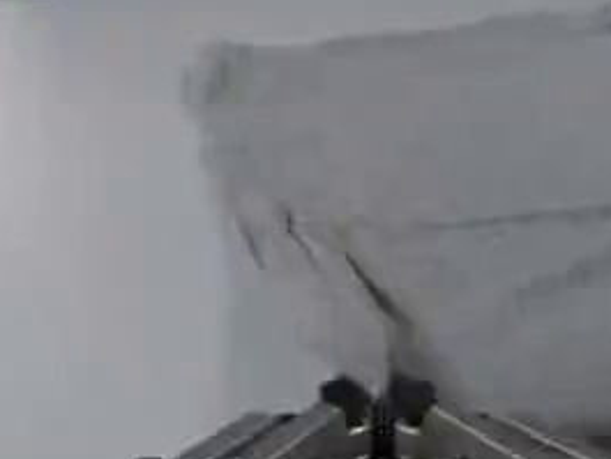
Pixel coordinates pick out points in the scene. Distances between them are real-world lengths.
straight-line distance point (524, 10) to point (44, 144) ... 338 mm
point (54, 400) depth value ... 262 mm
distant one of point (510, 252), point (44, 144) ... Point (44, 144)
